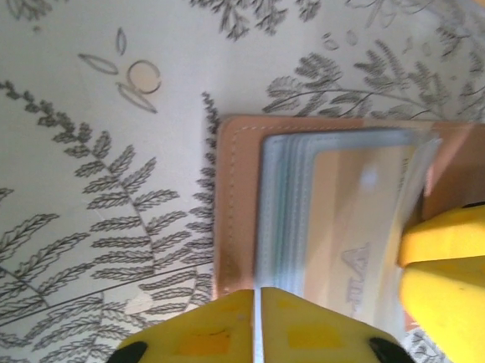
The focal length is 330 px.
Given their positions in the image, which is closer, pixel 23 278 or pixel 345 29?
pixel 23 278

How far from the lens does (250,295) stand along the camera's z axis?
85 mm

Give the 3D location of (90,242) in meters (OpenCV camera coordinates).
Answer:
(-0.036, 0.014, 0.077)

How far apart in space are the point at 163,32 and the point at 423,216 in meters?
0.133

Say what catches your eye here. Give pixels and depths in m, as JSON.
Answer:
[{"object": "orange-tan credit card", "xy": [350, 194], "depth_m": 0.112}, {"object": "card holder", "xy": [234, 201], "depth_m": 0.093}]

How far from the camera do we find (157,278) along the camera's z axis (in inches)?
3.50

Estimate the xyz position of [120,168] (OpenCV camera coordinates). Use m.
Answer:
(-0.029, -0.003, 0.077)

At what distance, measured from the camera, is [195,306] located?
9.8 centimetres

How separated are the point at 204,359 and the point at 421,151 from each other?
12.3cm

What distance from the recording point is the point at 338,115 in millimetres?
114

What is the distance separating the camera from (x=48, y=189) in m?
0.070

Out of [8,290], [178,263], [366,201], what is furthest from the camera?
[366,201]

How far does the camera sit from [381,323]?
0.483 ft

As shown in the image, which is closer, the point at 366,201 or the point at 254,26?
the point at 254,26

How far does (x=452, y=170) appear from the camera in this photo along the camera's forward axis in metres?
0.152

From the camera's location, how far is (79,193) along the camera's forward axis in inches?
2.89

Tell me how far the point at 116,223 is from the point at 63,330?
0.028 m

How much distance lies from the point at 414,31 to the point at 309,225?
0.297 ft
